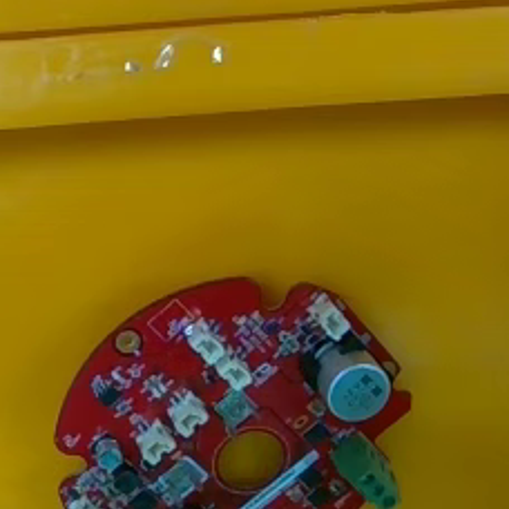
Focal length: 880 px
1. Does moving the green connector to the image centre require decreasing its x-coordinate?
yes
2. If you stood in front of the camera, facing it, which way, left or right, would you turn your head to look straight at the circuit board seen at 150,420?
right
